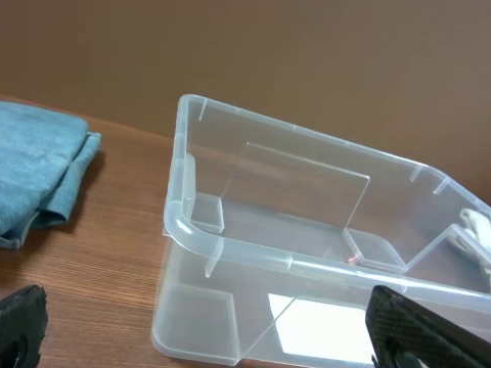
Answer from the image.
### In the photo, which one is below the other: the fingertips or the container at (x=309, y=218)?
the fingertips

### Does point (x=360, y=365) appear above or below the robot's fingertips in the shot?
below

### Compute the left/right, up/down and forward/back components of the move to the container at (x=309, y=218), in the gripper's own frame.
right: 5.9 in, then down: 7.6 in, then forward: 14.0 in

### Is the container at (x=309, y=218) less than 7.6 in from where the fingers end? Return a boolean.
false

